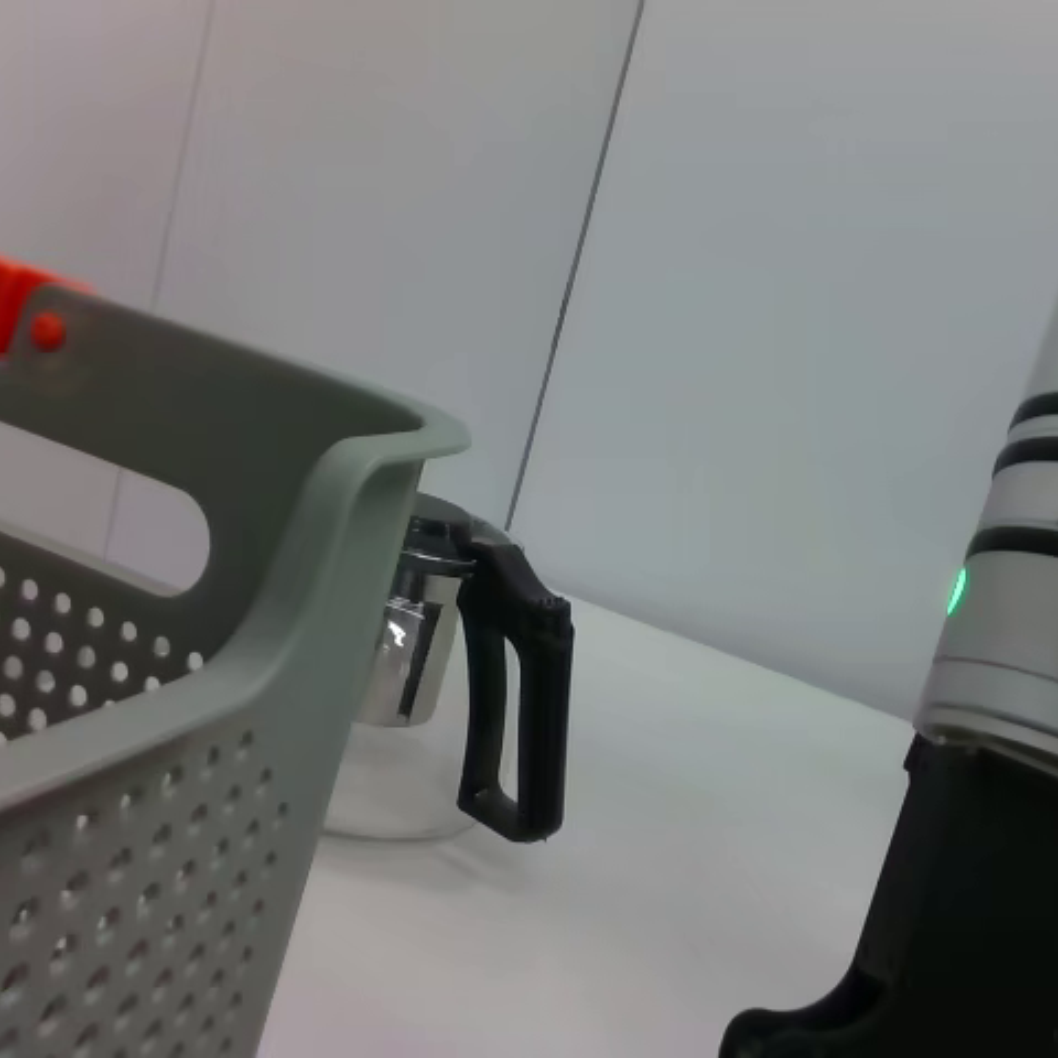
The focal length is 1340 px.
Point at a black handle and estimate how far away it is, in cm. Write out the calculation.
Location: (505, 605)
Edges: (515, 547), (515, 840)
Size in the image = 840 - 547 = 293 px
Physical size ~ 10.8 cm
Depth = focal length * physical size / size in the image = 1340 * 10.8 / 293 = 49.4 cm
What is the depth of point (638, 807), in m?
0.600
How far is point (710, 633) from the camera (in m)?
0.904
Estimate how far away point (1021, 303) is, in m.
0.817
